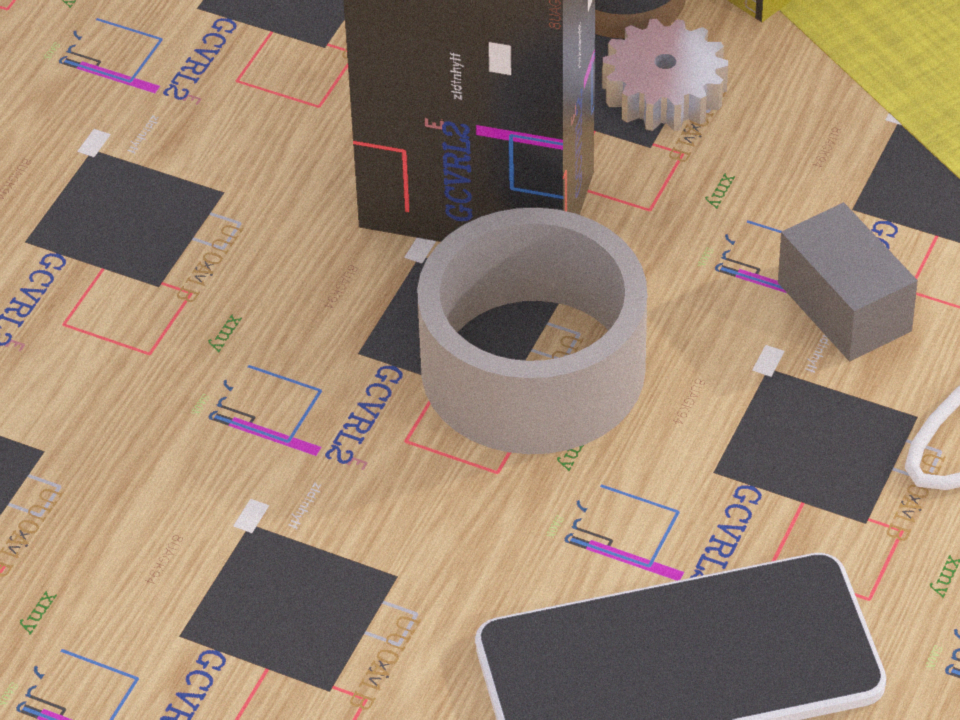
> Checking: how far is the gear at (665, 74) from my camera right now? Measure in m.
1.53 meters.
> Tell me the distance from the camera to the phone at (690, 650). Measure in m.
1.33 meters.
> Need depth of the block at (847, 281) from the camera. Measure in m.
1.42 meters.
> Find the distance between the spot at (184, 700) and the camera. Measure in m.
1.33 meters.
> Is the camera more than 0.5 meters away from the spot at (593, 667)? Return a boolean.
True
> Depth check: which is nearer the camera, the spot at (613, 31) or the spot at (725, 579)?
The spot at (725, 579).
> How far is the gear at (665, 74) from the phone at (690, 650)? Measure in m.
0.31 meters.
